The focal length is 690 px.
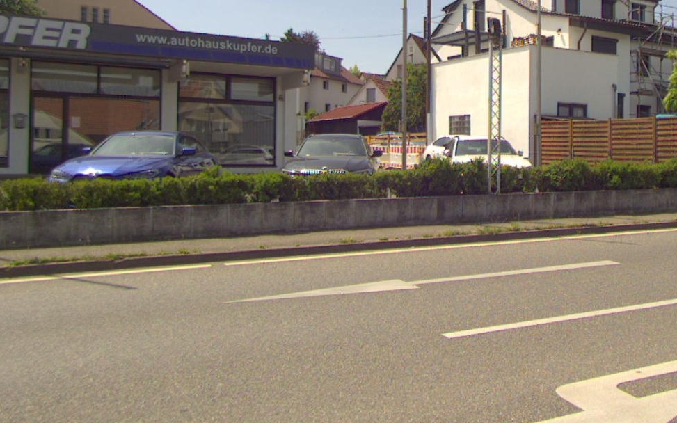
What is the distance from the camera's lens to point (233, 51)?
2005 cm

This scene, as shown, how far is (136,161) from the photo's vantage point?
37.9 ft

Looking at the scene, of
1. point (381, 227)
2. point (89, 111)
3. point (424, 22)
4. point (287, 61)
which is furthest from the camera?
point (424, 22)

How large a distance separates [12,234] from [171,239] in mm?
1880

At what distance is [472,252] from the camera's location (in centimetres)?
880

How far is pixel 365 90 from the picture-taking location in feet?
208

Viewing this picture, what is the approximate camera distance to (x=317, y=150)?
43.7ft

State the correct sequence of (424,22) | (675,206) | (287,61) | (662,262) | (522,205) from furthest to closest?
(424,22), (287,61), (675,206), (522,205), (662,262)

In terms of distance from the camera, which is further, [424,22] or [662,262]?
[424,22]

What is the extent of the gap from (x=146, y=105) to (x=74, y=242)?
14872 mm

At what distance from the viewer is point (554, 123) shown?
80.1 feet

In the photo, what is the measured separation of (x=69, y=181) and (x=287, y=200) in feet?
9.63

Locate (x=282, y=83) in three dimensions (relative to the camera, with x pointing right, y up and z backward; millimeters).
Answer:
(-1861, 4106, -23048)

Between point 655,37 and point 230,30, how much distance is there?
24066 millimetres

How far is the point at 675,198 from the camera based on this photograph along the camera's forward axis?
1377 centimetres

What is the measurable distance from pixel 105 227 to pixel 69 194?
25.3 inches

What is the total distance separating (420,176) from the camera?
11831 mm

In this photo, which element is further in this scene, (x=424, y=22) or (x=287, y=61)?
(x=424, y=22)

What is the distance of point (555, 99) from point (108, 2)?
37735mm

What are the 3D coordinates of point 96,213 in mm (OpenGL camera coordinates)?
(-3151, 7, -9533)

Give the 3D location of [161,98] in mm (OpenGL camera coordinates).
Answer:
(-5361, 3365, -21617)

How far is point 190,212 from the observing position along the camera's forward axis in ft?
32.9

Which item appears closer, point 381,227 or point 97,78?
point 381,227
